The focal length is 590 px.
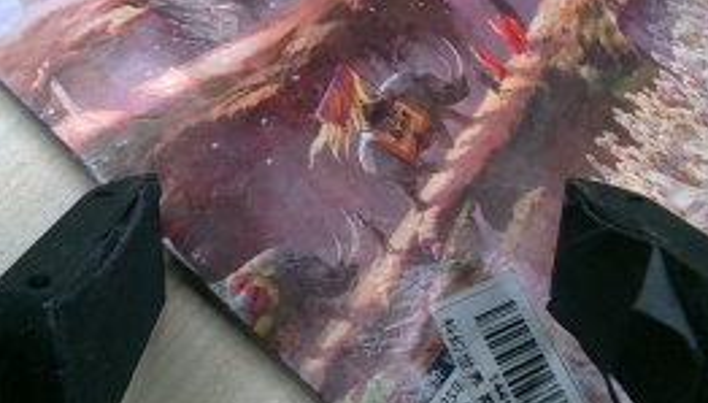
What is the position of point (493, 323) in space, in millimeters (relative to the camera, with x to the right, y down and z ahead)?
(28, 24, 121)

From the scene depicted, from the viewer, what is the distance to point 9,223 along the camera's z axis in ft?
0.334

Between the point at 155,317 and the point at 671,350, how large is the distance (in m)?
0.077

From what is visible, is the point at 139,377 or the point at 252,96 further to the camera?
the point at 252,96

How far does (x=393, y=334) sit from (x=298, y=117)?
0.163 feet

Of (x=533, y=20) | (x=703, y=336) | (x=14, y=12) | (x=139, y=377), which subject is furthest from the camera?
(x=533, y=20)

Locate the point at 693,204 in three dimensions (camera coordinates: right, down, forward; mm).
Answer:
(81, 1, 147)

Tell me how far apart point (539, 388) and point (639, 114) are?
78mm

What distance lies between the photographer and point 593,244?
88mm

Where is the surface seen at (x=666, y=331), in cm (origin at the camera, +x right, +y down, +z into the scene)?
(3.8, 1.6, 7.5)

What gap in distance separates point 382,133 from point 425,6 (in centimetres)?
4.0

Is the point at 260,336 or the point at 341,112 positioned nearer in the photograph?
the point at 260,336

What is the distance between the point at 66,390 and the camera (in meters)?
0.061

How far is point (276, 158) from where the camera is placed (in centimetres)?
12.2

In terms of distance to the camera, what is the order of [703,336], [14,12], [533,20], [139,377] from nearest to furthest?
[703,336] < [139,377] < [14,12] < [533,20]

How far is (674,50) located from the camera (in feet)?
0.548

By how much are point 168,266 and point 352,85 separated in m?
0.058

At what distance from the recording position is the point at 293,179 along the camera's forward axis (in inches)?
4.75

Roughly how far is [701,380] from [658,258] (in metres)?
0.015

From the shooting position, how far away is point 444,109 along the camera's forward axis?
139 mm

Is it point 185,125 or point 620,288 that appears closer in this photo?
point 620,288

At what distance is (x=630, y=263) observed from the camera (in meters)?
0.081

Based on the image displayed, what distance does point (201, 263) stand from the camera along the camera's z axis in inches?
4.31
